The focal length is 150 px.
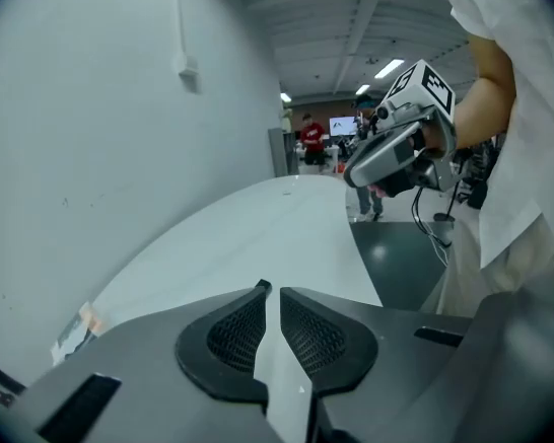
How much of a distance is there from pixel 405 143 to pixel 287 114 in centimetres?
210.3

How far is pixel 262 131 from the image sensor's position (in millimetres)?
1200

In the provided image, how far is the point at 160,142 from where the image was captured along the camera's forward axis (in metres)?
0.390

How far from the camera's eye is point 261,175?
1202 millimetres

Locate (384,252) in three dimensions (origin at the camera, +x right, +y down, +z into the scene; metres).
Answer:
(0.900, 0.272, 1.144)

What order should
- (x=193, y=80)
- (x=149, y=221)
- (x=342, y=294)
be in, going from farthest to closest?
(x=193, y=80)
(x=149, y=221)
(x=342, y=294)

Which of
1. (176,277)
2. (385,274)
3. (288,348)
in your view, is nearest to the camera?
(288,348)

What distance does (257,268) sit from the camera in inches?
10.71

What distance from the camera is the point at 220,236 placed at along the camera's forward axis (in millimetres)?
373

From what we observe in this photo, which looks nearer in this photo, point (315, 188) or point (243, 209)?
point (243, 209)

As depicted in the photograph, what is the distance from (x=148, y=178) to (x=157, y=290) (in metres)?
0.333

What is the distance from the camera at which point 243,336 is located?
0.286ft

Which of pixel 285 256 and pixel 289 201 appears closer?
pixel 285 256

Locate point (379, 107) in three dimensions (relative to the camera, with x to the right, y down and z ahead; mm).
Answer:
(137, -147, 151)

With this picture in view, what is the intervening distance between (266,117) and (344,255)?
147.4 cm

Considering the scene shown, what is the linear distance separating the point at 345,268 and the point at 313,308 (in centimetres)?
19.5

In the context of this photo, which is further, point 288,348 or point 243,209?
point 243,209

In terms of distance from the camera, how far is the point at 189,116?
0.481 meters

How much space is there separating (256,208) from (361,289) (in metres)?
0.372

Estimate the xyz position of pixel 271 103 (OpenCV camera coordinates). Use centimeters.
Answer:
(-5.3, -127.9, 140.6)

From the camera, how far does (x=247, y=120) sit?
3.075 feet

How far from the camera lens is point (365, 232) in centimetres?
140.8

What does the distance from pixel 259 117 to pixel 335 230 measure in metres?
1.226
